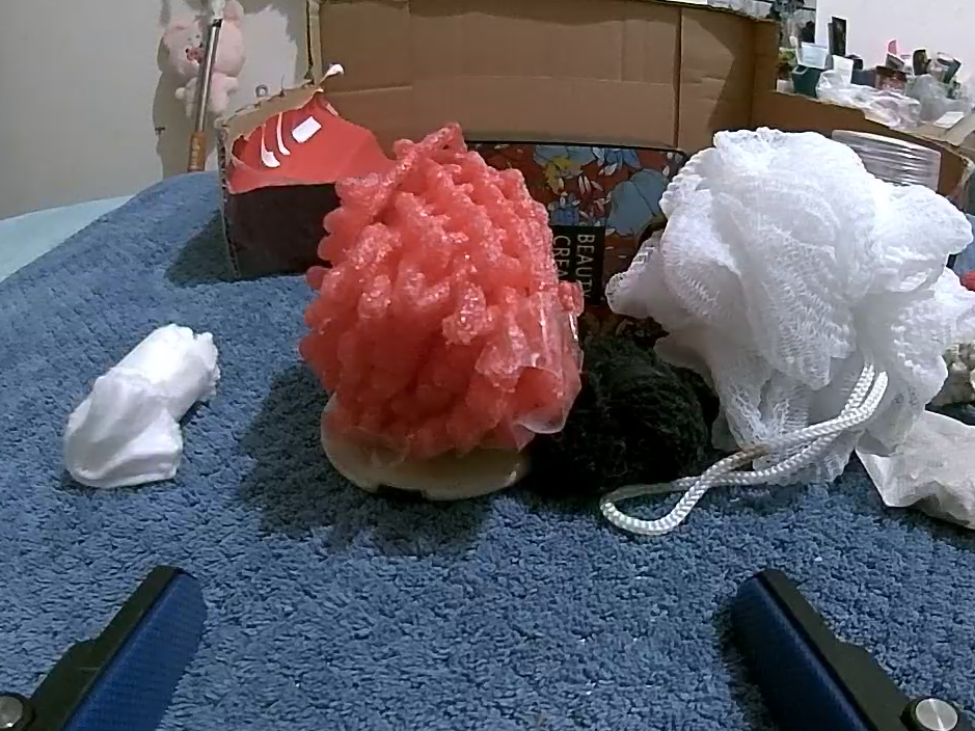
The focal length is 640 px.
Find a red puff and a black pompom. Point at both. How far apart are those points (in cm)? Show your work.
Red puff: pixel (438, 343), depth ≈ 10.1 cm
Black pompom: pixel (640, 422), depth ≈ 12.1 cm
Difference across the image ≈ 4.0 cm
Depth difference = 12.1 − 10.1 = 2.0 cm
Straight-line distance = √(difference across the image² + depth difference²) = √(4.0² + 2.0²) = 4.5 cm
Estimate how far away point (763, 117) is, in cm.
43.8
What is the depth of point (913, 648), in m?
0.089
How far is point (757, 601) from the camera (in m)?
0.094
